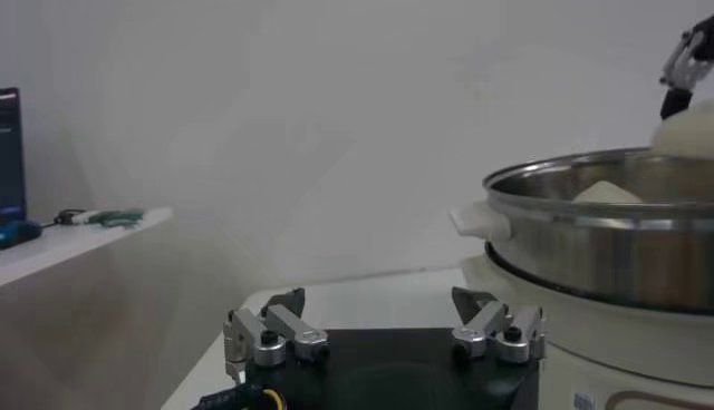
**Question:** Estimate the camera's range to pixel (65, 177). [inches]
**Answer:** 29.5 in, roughly.

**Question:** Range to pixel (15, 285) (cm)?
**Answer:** 80.7 cm or so.

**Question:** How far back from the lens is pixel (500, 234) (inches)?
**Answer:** 12.7 in from the camera.

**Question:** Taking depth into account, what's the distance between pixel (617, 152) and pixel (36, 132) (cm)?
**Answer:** About 102.1 cm apart.

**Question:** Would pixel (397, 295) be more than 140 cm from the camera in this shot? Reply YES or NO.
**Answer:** NO

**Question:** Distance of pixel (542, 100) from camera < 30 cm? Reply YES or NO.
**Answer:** NO

